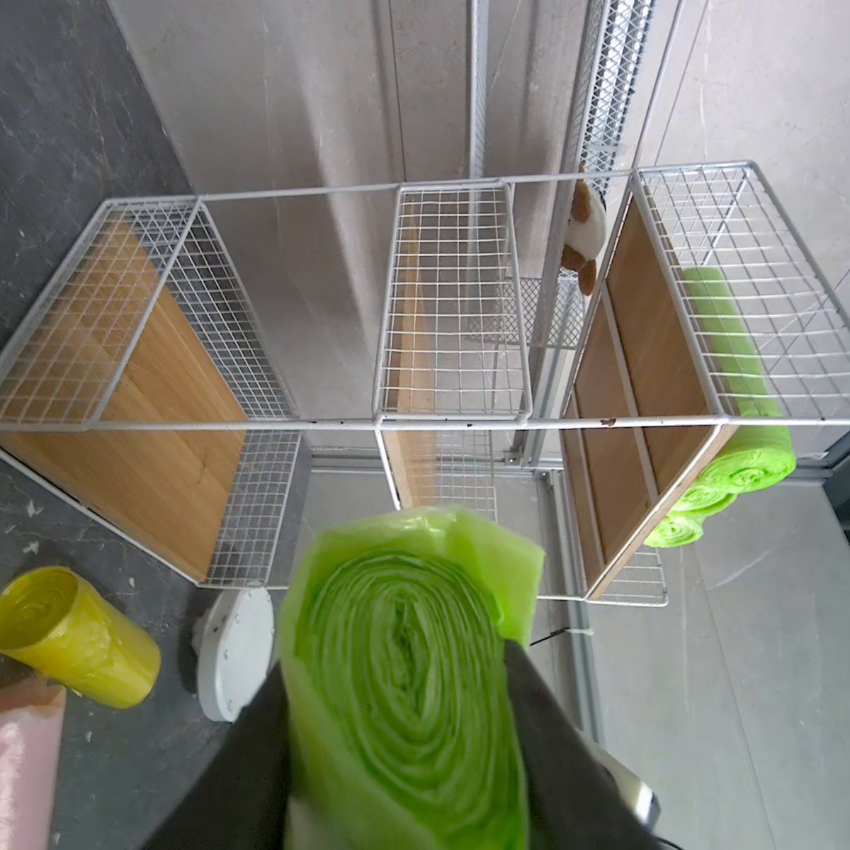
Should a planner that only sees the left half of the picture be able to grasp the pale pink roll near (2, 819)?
yes

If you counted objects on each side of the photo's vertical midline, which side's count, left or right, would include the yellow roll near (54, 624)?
left

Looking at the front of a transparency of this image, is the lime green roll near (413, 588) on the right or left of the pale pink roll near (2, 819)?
right

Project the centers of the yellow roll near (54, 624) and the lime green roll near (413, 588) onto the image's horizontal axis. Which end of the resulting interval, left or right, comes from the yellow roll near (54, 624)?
left

